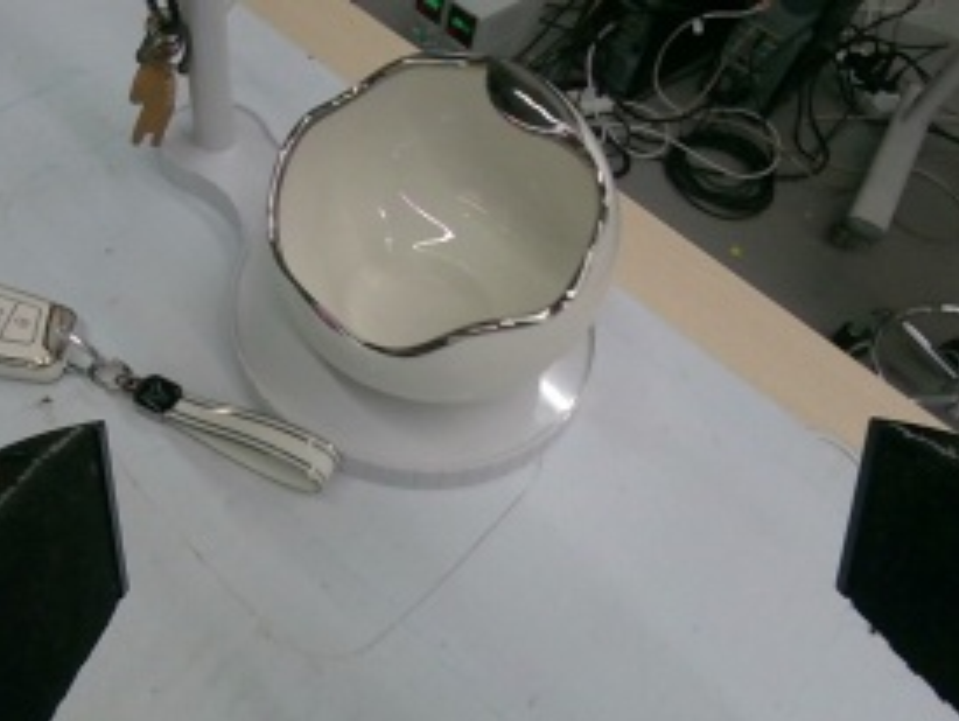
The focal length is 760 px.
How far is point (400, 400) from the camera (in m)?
0.318
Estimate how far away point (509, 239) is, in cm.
32.3
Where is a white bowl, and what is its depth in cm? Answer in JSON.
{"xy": [442, 187], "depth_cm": 32.6}
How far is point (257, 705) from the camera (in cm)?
26.3
